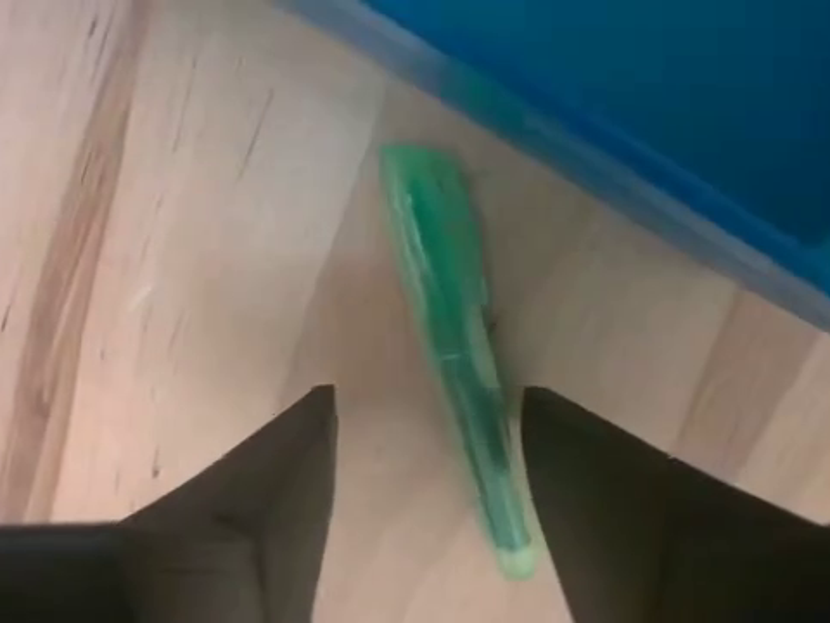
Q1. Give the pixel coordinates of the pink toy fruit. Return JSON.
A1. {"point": null}

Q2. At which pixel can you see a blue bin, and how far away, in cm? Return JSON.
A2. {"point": [732, 122], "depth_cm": 10}

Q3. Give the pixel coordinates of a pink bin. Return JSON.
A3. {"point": null}

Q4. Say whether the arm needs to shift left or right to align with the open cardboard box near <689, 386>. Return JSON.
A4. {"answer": null}

